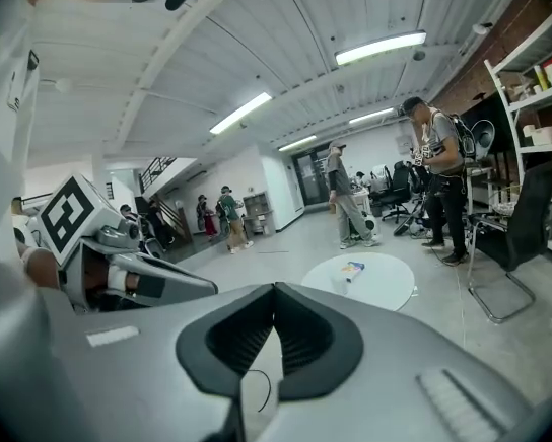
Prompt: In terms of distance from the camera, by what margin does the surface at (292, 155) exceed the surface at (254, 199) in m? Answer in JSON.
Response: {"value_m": 1.12}

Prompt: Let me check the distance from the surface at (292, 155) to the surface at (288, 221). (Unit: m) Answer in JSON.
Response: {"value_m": 2.66}

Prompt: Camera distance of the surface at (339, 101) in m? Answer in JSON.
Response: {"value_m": 2.79}

